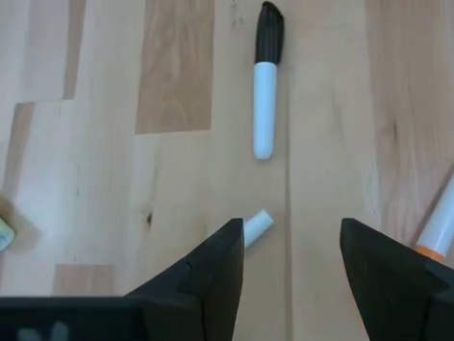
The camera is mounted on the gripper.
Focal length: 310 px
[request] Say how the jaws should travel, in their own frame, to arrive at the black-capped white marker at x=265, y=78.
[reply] Left: 0.9 cm, up: 4.6 cm and forward: 7.4 cm.
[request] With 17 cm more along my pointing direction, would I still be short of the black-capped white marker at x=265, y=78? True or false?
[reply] False.
